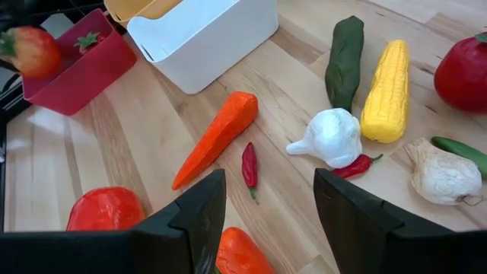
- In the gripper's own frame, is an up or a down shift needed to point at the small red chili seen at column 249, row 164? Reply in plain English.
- To aim directly at the small red chili seen at column 249, row 164, the end effector must shift, in its own frame, down.
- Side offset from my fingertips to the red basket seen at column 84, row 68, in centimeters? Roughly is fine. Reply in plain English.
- Compared with the fingertips, the red basket seen at column 84, row 68 sits off to the side by 29 cm left.
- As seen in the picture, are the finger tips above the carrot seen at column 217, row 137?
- No.
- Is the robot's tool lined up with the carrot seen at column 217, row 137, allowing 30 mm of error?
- No.
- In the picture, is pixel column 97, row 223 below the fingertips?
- Yes.
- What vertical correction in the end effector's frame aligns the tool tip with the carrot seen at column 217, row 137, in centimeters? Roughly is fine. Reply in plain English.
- The up/down offset of the carrot seen at column 217, row 137 from the tool axis, in the tool frame, is 5 cm down.
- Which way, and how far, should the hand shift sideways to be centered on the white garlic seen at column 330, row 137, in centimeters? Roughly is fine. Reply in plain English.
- The left/right displacement of the white garlic seen at column 330, row 137 relative to the tool tip is 6 cm right.
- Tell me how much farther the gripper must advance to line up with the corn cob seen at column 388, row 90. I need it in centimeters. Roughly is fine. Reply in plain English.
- Depth-wise, along the approach, the corn cob seen at column 388, row 90 lies in front of the fingers by 14 cm.
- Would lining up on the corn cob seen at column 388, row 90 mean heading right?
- Yes.
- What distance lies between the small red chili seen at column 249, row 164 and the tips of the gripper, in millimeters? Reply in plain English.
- Measured at the fingertips, my distance to the small red chili seen at column 249, row 164 is 164 mm.
